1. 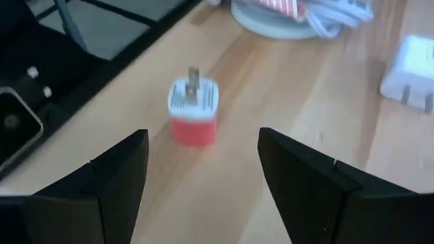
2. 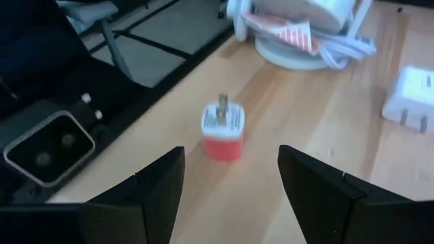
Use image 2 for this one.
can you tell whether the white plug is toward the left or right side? right
